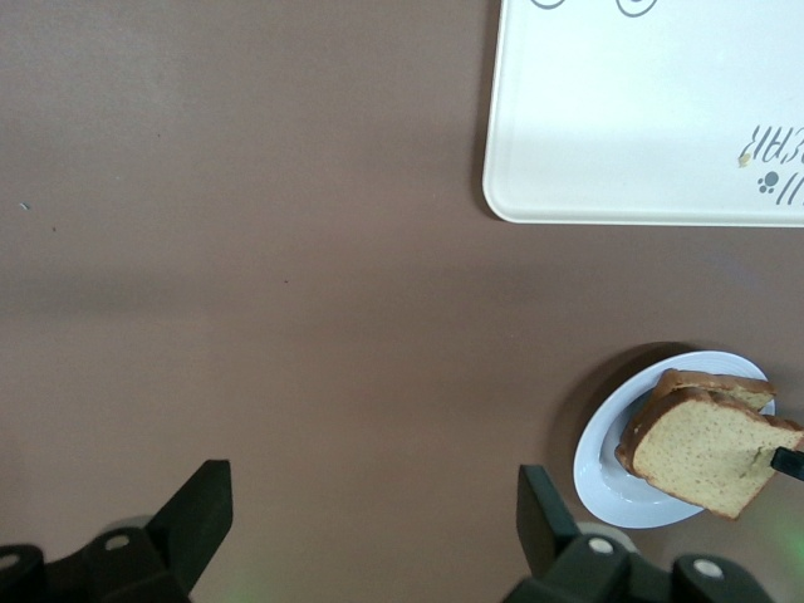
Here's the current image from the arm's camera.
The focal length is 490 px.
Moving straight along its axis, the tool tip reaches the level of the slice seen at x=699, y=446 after 27.9 centimetres.
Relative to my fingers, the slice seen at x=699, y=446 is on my right.
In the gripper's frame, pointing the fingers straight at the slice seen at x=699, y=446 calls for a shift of 28.3 centimetres to the right and 9.3 centimetres down.
